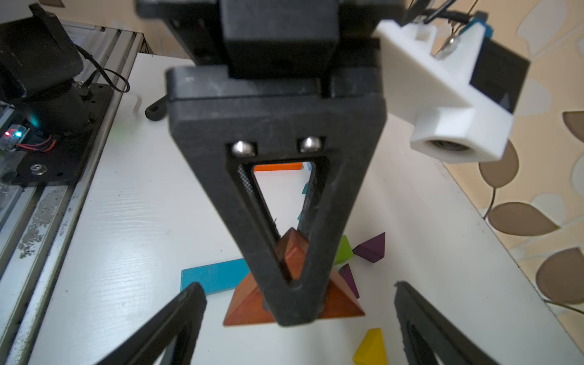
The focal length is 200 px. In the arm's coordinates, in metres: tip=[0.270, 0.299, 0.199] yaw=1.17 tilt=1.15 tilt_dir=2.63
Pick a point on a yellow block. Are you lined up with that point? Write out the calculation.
Yellow block: pixel (374, 336)
Spot straight below the gripper: (298, 295)
Error right in the picture ≈ 0.147 m
Error up in the picture ≈ -0.002 m
Picture right, in the arm's axes = (cos(yaw), sin(yaw)) = (cos(1.17), sin(1.17)) = (0.390, 0.921)
Picture up, in the arm's axes = (-sin(yaw), cos(yaw)) = (-0.921, 0.390)
Move = error right × picture right + error up × picture up = 0.147 × (0.390, 0.921) + (-0.002) × (-0.921, 0.390) = (0.059, 0.135) m
Target = tip + move = (0.270, 0.299) + (0.059, 0.135) = (0.329, 0.434) m
Length of the move = √(0.059² + 0.135²) = 0.147 m
Lined up (within 0.02 m)? 0.147 ≥ 0.02, so no
